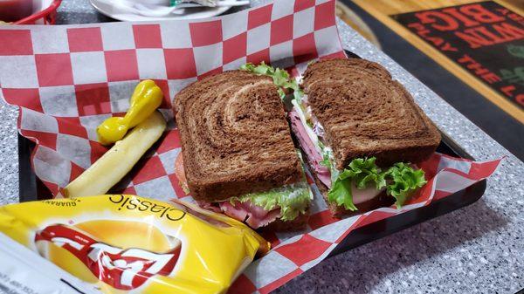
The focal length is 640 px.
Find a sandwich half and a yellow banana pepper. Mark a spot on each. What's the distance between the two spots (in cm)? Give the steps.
Sandwich half: at (242, 151), depth ≈ 43.7 cm
Yellow banana pepper: at (134, 114), depth ≈ 46.6 cm
Difference in the image plane ≈ 8.4 cm
Depth difference = 46.6 - 43.7 = 2.9 cm
Total distance = √(difference in the image plane² + depth difference²) = √(8.4² + 2.9²) = 8.9 cm
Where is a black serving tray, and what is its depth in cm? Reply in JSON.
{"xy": [350, 239], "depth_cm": 38.0}
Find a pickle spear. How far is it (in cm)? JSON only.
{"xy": [118, 159], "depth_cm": 44.8}
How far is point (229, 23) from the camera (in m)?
0.484
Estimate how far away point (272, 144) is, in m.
0.441
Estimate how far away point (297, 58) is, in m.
0.531
